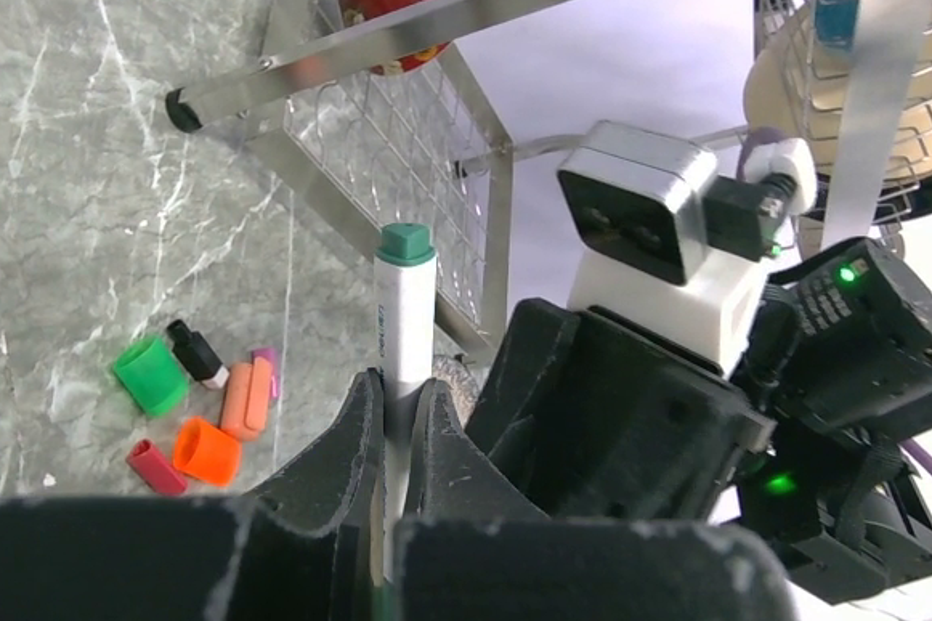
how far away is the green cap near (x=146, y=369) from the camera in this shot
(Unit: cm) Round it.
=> 28 cm.
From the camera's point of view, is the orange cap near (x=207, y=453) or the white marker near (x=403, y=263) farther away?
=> The orange cap lies farther out.
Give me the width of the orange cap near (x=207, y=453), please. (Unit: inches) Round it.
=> Looks like 1 in.
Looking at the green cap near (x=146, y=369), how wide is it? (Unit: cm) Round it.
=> Probably around 3 cm.
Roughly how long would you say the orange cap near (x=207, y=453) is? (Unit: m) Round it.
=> 0.03 m.
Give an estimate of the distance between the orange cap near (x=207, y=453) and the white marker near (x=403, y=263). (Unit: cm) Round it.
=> I get 23 cm.
